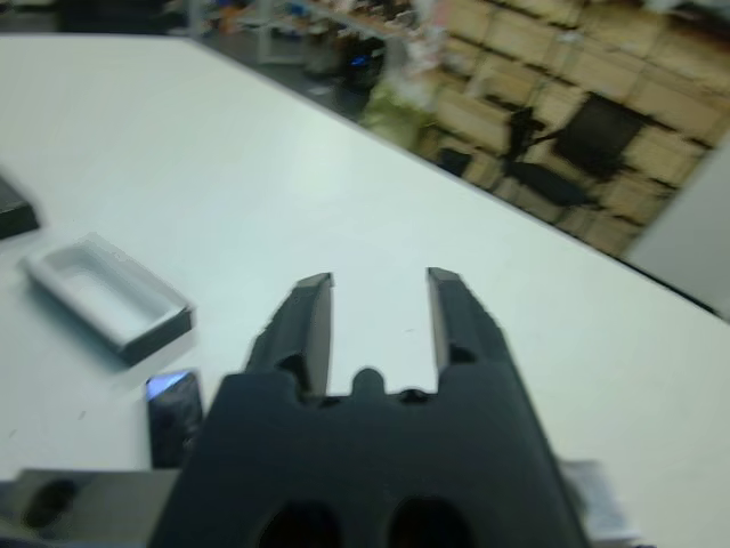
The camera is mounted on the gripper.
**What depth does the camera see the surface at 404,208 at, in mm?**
476

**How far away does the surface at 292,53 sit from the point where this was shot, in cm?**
377.7

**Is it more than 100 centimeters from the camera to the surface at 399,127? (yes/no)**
Yes

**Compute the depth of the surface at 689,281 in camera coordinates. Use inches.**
82.0

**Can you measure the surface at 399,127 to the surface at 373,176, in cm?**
205.0

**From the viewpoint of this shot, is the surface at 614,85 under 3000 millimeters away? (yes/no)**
Yes

